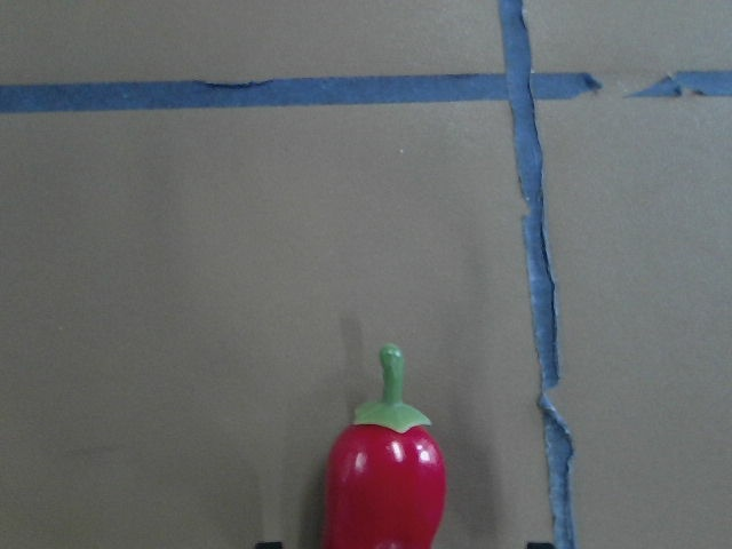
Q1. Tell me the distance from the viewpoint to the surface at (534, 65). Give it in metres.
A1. Looks like 0.191 metres.

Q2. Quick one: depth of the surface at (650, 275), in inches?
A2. The surface at (650, 275) sits about 7.2 inches away.

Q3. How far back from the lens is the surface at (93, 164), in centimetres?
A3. Estimated at 17.5 centimetres.

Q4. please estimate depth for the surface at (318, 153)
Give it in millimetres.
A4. Looks like 180 millimetres.

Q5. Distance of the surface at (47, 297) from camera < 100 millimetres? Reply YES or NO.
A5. NO

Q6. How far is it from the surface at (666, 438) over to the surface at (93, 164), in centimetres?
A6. Roughly 20.8 centimetres.

